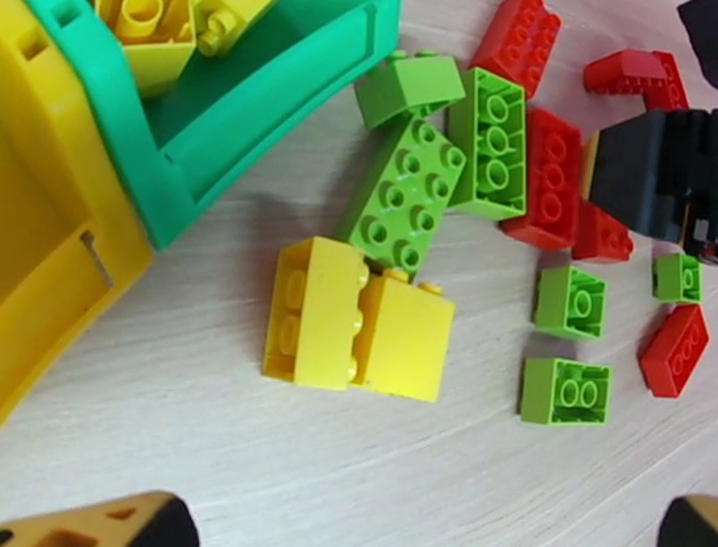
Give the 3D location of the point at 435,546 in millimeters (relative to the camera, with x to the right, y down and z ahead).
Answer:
(32, 124, 229)

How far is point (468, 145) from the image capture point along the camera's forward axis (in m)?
0.232

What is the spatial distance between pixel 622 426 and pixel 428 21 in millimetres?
258

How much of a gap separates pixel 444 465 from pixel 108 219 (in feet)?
0.578

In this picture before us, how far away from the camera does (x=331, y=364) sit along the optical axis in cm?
17.9

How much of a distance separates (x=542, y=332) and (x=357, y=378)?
127mm

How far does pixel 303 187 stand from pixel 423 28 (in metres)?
0.106

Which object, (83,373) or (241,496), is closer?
(83,373)

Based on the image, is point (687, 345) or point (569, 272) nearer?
point (569, 272)

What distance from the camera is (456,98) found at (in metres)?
0.216

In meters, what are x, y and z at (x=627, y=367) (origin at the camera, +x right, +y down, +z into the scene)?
(0.164, 0.059, 0.310)

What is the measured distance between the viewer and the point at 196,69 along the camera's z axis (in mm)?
191

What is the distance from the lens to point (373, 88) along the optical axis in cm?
21.7

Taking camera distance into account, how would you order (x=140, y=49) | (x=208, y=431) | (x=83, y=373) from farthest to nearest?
(x=208, y=431), (x=83, y=373), (x=140, y=49)

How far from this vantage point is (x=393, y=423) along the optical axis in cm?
22.4

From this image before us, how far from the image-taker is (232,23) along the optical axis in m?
0.169

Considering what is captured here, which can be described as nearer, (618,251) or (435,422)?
(435,422)

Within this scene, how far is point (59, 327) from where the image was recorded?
134 mm

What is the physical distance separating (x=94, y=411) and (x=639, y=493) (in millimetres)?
325

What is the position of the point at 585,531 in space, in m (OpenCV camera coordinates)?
(0.129, 0.154, 0.281)

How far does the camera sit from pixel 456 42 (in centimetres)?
26.0

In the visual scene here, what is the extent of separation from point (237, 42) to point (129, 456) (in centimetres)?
15.6

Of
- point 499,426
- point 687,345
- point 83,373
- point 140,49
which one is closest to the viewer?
point 140,49
